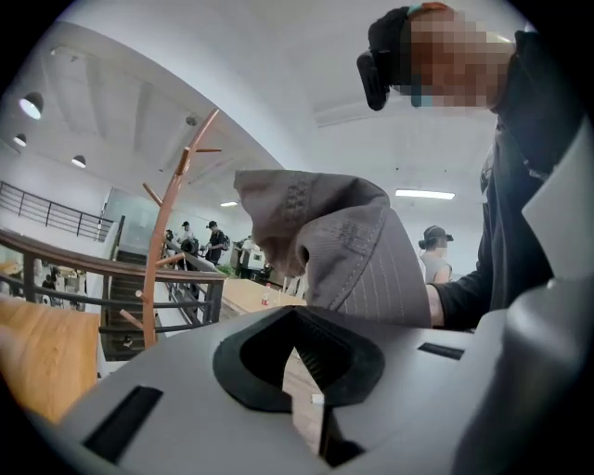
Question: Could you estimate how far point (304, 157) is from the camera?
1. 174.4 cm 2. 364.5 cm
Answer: 1

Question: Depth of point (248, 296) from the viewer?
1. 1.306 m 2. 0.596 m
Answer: 1

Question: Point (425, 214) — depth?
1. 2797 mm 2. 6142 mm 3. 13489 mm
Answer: 1

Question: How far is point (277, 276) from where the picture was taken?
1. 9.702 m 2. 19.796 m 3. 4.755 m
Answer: 3

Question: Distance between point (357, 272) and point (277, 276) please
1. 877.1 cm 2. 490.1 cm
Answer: 2

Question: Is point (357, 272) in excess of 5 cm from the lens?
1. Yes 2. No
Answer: 1

